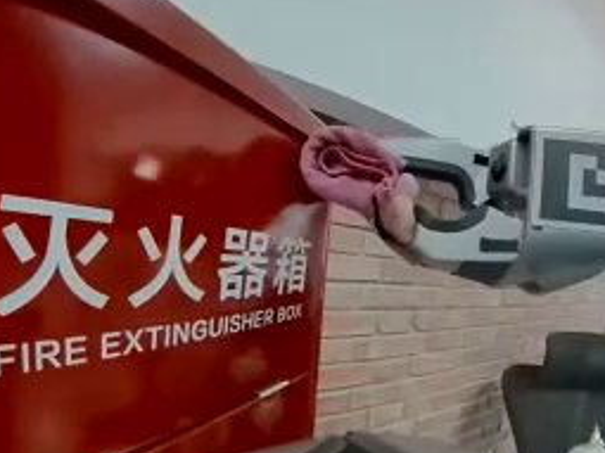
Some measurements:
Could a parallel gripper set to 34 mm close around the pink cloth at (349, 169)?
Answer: No.
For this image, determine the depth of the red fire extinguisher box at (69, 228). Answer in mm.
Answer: 120 mm.
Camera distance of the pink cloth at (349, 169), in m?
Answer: 0.244 m.
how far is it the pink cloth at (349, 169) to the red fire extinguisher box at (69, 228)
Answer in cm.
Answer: 17.4 cm.
